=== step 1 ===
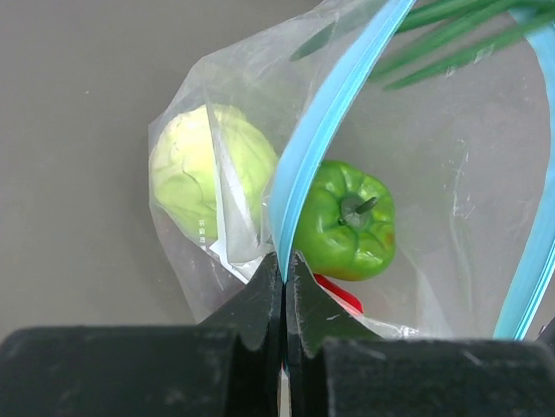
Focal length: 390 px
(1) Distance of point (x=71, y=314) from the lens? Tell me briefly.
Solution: Point (x=71, y=314) has a depth from the camera of 0.301 m.
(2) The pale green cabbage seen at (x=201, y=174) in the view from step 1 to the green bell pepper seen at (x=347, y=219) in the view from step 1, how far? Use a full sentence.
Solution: The green bell pepper seen at (x=347, y=219) in the view from step 1 lies at a distance from the pale green cabbage seen at (x=201, y=174) in the view from step 1 of about 0.096 m.
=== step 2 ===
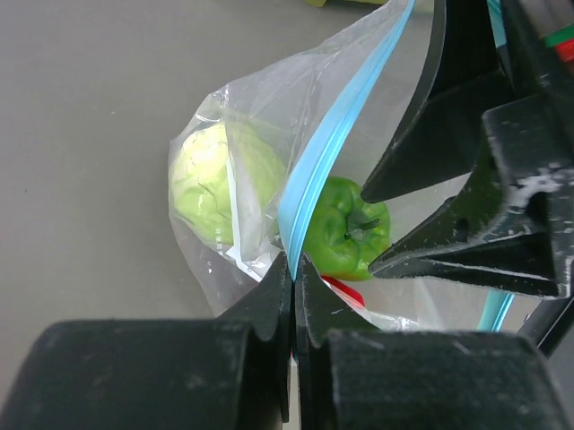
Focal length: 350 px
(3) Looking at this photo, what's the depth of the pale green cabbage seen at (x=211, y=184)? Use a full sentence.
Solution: The camera depth at the pale green cabbage seen at (x=211, y=184) is 0.244 m.
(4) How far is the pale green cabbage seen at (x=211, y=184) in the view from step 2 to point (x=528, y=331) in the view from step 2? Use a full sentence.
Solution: The distance of the pale green cabbage seen at (x=211, y=184) in the view from step 2 from point (x=528, y=331) in the view from step 2 is about 0.361 m.
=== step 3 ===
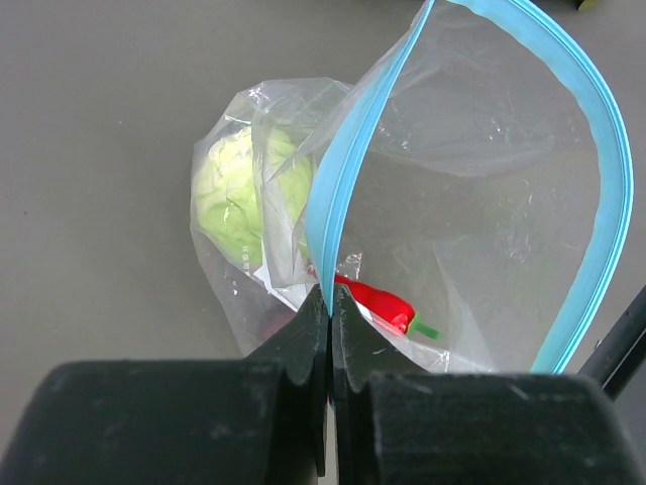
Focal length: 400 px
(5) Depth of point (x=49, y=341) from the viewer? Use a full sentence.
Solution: From where the picture was taken, point (x=49, y=341) is about 0.293 m away.
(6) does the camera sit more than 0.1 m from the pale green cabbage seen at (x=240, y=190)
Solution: yes
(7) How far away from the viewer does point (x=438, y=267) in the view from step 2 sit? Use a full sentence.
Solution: In camera coordinates, point (x=438, y=267) in the view from step 2 has a depth of 0.153 m.
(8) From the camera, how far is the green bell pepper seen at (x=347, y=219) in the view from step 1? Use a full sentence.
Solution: The camera is separated from the green bell pepper seen at (x=347, y=219) in the view from step 1 by 0.245 m.
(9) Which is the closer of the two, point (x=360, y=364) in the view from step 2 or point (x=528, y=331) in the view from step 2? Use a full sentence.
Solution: Checking point (x=360, y=364) in the view from step 2 against point (x=528, y=331) in the view from step 2, the one with less depth is point (x=360, y=364) in the view from step 2.
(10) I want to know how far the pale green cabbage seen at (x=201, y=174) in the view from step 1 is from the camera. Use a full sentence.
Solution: Seen from the camera, the pale green cabbage seen at (x=201, y=174) in the view from step 1 lies at a depth of 0.246 m.
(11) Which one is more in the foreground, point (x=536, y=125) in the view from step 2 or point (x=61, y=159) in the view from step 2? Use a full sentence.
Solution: Looking at point (x=536, y=125) in the view from step 2 and point (x=61, y=159) in the view from step 2, the camera sits closer to point (x=536, y=125) in the view from step 2.
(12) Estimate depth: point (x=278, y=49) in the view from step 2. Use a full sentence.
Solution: The camera depth at point (x=278, y=49) in the view from step 2 is 0.366 m.
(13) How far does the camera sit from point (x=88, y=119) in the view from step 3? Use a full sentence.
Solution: From where the picture was taken, point (x=88, y=119) in the view from step 3 is about 0.318 m away.
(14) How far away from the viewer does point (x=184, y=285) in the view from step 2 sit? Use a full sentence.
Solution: The depth of point (x=184, y=285) in the view from step 2 is 0.311 m.
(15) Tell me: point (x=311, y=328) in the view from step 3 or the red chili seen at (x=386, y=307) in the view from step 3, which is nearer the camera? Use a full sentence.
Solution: Looking at point (x=311, y=328) in the view from step 3 and the red chili seen at (x=386, y=307) in the view from step 3, the camera sits closer to point (x=311, y=328) in the view from step 3.
